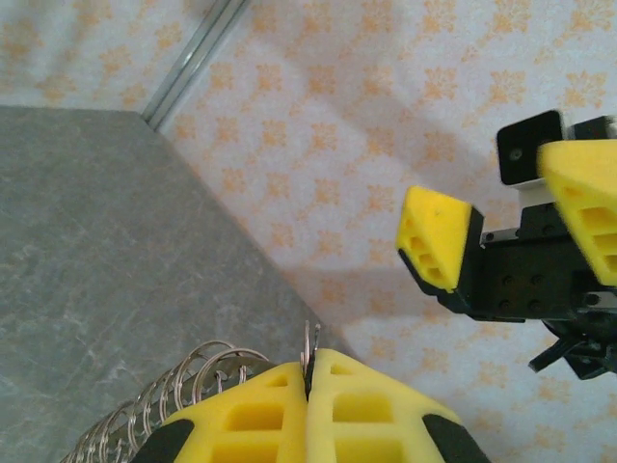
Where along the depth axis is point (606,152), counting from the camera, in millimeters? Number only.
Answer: 141
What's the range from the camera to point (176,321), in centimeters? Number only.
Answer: 46.6
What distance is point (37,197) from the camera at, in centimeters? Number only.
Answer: 44.1
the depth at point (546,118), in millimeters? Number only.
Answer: 235
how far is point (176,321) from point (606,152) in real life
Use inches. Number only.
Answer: 17.5
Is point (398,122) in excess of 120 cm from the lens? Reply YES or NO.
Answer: NO
